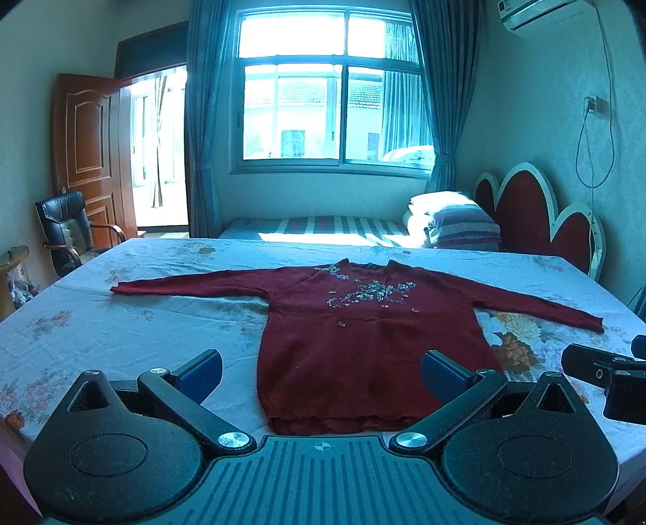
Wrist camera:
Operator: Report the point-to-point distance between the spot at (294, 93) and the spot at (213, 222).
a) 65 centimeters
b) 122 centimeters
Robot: b
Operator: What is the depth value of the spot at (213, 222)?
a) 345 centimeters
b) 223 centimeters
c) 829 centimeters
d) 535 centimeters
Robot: b
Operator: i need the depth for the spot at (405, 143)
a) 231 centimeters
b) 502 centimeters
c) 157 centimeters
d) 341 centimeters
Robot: a
